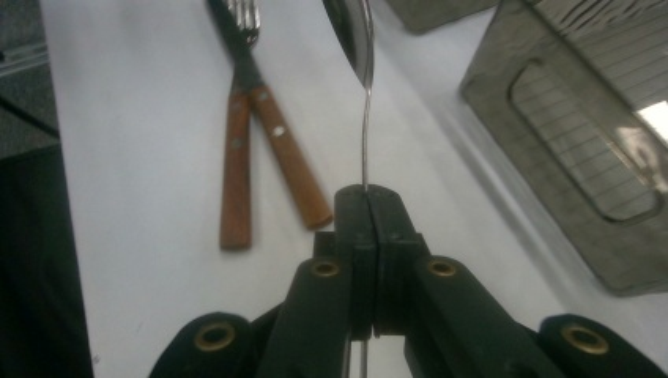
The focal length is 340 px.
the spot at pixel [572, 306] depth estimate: 17.3 cm
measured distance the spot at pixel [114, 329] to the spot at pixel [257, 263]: 7.5 cm
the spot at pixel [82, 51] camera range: 23.7 cm
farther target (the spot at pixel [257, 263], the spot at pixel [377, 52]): the spot at pixel [377, 52]
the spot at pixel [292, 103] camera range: 22.2 cm
